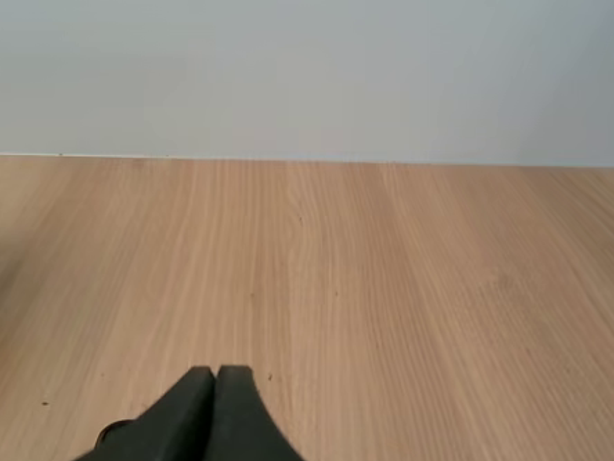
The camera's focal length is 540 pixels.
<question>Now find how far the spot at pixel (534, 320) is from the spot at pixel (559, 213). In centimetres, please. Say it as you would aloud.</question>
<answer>fourteen centimetres</answer>
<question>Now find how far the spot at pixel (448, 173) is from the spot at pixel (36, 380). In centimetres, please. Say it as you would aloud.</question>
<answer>thirty-six centimetres</answer>
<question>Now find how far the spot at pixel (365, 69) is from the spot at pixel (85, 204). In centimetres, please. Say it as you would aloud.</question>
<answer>twenty-five centimetres</answer>
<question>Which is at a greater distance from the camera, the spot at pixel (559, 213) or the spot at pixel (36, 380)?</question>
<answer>the spot at pixel (559, 213)</answer>
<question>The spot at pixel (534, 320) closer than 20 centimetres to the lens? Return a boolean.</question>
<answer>false</answer>
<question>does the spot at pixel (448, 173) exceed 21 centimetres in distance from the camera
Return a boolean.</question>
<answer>true</answer>
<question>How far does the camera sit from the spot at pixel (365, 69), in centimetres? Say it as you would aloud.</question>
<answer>forty-four centimetres</answer>
